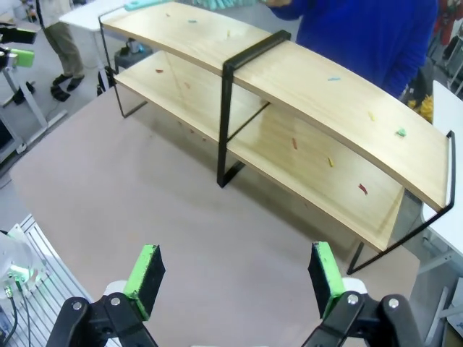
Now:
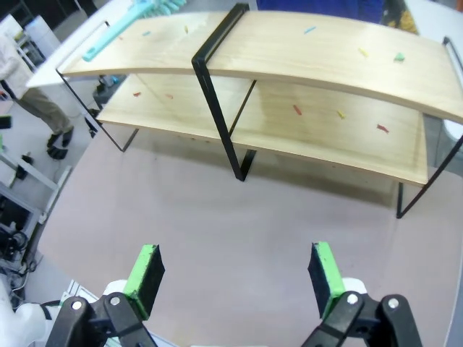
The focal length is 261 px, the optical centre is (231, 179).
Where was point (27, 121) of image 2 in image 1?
[45, 52]
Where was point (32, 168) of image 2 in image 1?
[31, 98]
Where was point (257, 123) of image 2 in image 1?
[254, 140]
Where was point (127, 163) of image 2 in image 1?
[124, 130]
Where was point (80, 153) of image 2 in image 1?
[82, 103]
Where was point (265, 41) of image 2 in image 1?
[292, 73]
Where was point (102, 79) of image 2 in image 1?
[129, 43]
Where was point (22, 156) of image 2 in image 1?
[26, 83]
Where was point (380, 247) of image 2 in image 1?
hidden
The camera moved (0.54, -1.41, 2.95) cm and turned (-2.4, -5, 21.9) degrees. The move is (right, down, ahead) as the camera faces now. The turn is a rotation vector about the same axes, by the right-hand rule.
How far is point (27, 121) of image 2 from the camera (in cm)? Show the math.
In image 1: (45, 52)
Lens distortion: too large to triangulate
Depth ≈ 275.7 cm
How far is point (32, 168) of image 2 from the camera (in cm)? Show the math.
In image 1: (31, 98)
Lens distortion: too large to triangulate
Depth ≈ 172.5 cm
